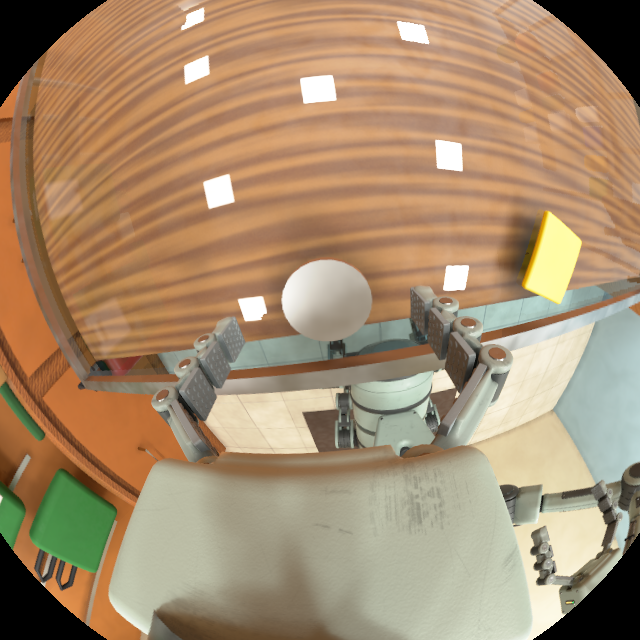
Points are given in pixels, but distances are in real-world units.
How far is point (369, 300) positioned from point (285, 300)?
70mm

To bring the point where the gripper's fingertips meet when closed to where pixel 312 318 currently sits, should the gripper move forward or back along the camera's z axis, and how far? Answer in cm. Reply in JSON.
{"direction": "forward", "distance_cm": 5.0}

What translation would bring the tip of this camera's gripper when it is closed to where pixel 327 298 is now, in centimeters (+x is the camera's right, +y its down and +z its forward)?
(0.5, -1.5, 4.1)

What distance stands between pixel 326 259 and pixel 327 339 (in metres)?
0.074

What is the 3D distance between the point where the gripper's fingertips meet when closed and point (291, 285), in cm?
5.1

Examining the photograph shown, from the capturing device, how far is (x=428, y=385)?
0.593 metres

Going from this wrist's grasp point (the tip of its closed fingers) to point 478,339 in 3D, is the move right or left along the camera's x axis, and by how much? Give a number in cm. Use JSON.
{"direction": "right", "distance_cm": 6.9}

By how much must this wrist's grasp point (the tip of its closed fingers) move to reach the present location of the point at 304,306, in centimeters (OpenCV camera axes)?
(-1.5, -0.9, 4.5)

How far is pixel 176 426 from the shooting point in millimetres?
76

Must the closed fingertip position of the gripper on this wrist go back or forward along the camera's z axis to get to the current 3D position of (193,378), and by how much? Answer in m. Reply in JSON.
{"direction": "back", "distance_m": 0.052}

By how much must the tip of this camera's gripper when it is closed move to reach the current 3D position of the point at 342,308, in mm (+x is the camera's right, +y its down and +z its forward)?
(17, -7, 45)

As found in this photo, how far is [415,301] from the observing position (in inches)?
5.21

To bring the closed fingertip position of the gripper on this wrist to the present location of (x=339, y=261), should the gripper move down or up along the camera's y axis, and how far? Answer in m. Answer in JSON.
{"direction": "up", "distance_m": 0.043}

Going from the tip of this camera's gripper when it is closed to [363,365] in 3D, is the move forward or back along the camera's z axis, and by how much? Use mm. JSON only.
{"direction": "forward", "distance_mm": 65}

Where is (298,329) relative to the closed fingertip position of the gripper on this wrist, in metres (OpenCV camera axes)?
(-0.021, 0.011, 0.056)

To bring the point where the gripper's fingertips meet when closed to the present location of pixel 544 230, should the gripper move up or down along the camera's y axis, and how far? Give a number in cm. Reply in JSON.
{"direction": "up", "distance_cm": 8.8}

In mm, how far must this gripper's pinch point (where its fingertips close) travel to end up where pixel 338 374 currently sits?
92

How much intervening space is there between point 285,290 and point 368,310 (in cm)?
7.2

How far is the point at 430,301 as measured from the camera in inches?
4.62

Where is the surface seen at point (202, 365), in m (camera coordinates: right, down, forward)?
(-0.064, 0.025, 0.114)
